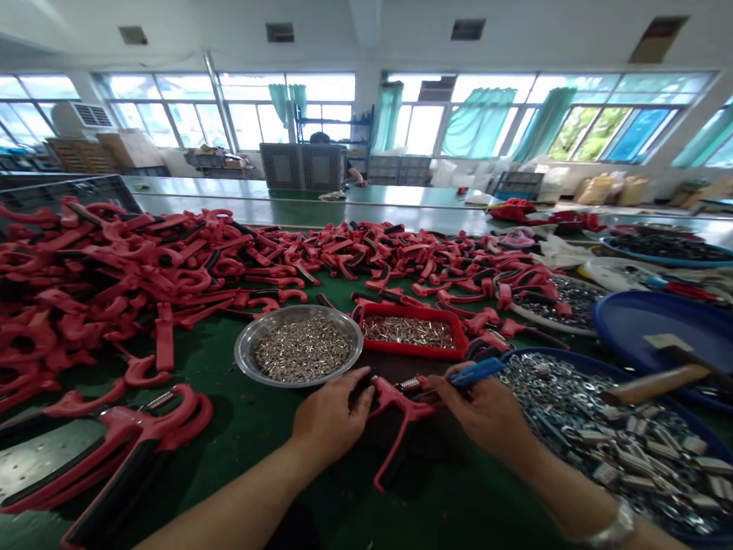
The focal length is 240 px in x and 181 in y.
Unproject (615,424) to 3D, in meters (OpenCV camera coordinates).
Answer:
(0.313, 0.251, 0.319)

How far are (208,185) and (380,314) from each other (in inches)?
326.58

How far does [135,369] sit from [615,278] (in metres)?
1.048

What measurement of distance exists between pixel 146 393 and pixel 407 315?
0.438 meters

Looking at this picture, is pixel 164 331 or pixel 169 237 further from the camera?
pixel 169 237

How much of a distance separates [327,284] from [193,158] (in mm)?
6342

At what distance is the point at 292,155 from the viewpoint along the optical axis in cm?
164.8

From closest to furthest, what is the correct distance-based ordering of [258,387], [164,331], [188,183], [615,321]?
[258,387] → [164,331] → [615,321] → [188,183]

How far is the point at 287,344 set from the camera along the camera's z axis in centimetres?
37.8

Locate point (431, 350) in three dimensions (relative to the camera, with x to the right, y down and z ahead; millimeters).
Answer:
(101, 157, 380)

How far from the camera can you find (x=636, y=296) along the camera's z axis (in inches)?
20.24

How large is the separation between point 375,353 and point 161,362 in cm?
32.3

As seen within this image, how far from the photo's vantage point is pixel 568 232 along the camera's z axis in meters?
1.230

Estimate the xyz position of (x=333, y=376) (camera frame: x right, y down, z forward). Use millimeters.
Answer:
(-43, 175, 301)

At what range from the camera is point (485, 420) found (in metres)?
0.221

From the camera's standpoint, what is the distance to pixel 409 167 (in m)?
4.785

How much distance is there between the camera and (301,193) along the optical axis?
6.043 ft

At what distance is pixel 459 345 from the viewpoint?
398mm

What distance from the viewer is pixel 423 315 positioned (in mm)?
474

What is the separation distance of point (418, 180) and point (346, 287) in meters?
5.200

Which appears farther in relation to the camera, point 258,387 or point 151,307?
point 151,307

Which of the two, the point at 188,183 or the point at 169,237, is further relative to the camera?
the point at 188,183

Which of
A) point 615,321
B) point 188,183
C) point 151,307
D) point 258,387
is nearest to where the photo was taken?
point 258,387
